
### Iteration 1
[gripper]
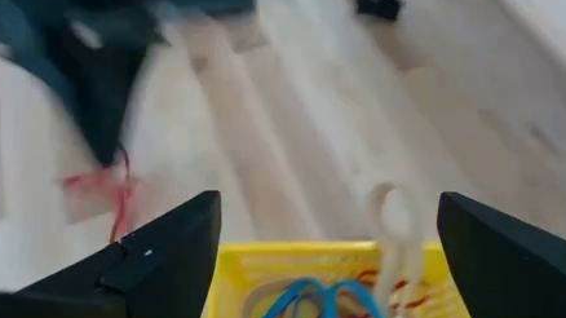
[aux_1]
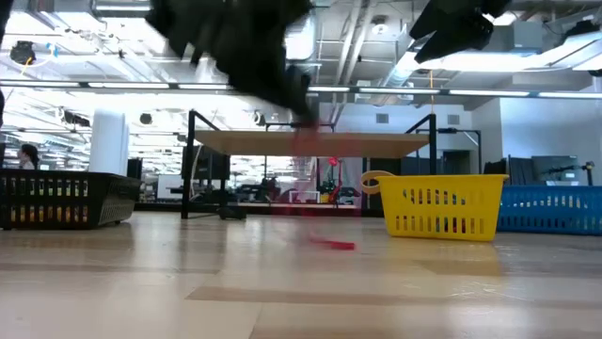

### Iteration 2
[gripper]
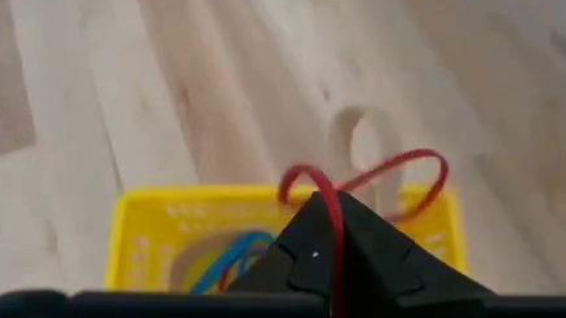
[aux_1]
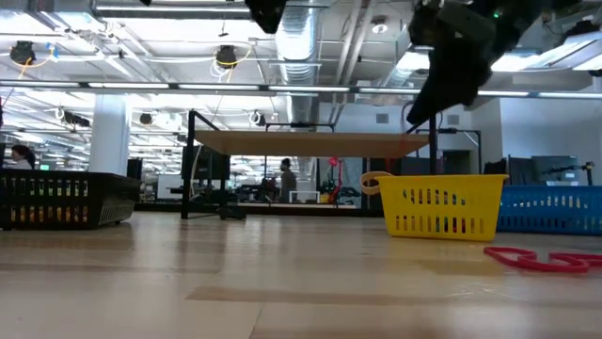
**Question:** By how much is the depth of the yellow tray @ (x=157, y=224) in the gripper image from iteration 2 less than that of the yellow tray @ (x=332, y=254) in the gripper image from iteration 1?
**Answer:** 5.3 cm.

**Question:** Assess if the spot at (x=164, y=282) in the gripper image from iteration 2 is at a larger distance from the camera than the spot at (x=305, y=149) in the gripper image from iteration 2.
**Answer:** No.

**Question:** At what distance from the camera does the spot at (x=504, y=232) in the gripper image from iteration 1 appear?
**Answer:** 8.0 cm.

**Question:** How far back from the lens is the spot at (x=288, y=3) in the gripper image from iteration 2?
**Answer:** 29.7 cm.

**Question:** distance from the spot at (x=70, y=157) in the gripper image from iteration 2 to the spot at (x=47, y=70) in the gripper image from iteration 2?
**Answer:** 7.0 cm.

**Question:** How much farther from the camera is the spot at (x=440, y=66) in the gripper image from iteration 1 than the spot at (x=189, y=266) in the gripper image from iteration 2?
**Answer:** 16.7 cm.

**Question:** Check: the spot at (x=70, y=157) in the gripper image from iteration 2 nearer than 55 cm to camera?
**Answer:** Yes.

